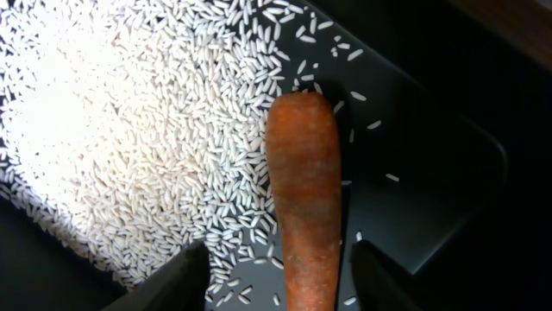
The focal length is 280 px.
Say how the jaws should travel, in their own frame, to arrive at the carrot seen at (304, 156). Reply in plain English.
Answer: 0.010m to the right, 0.030m up and 0.015m forward in the gripper frame.
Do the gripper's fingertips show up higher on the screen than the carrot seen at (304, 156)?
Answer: No.
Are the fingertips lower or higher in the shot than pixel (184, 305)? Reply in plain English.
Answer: In the shot, the fingertips appear higher than pixel (184, 305).
